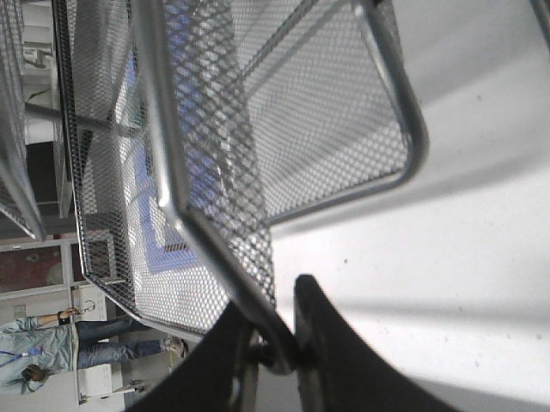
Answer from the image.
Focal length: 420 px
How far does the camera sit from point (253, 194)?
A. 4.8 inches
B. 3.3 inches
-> A
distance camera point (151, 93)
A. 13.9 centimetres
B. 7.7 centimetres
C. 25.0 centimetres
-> B
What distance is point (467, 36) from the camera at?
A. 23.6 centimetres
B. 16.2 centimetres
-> B
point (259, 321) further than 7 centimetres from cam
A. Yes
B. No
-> A
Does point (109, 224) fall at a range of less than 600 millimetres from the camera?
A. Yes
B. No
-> A
